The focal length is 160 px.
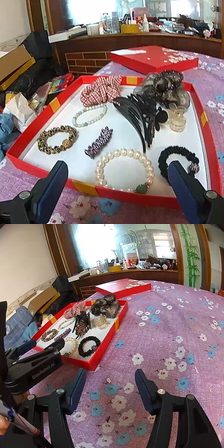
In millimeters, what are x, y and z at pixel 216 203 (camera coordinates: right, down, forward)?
(54, 47, 56)

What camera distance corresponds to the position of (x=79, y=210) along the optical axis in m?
0.142

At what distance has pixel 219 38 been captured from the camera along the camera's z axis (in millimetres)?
650

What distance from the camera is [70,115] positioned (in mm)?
277

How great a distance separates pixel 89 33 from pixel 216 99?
0.860m

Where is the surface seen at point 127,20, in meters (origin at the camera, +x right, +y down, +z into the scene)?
(0.087, -0.572, 0.841)

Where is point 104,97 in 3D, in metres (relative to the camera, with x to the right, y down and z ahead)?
(-0.014, -0.027, 0.292)

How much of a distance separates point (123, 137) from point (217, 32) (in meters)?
0.860

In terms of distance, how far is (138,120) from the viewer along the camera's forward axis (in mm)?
215

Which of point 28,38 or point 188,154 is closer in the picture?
point 188,154

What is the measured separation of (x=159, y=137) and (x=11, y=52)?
100.8cm

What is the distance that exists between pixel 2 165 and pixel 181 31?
3.078 feet

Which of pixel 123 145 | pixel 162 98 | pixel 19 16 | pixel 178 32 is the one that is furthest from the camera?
pixel 19 16

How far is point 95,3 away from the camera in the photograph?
38.94 inches

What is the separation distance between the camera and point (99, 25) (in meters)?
0.867

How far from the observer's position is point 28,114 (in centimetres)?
74.9

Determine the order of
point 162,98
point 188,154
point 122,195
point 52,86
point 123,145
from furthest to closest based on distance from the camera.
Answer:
point 52,86 → point 162,98 → point 123,145 → point 188,154 → point 122,195

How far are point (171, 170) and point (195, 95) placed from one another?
215mm

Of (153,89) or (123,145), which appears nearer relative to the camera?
(123,145)

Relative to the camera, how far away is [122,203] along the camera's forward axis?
14.4 centimetres

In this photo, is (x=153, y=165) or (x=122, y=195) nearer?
(x=122, y=195)

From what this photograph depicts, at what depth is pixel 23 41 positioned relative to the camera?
1100 mm

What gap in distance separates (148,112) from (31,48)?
1.234 metres
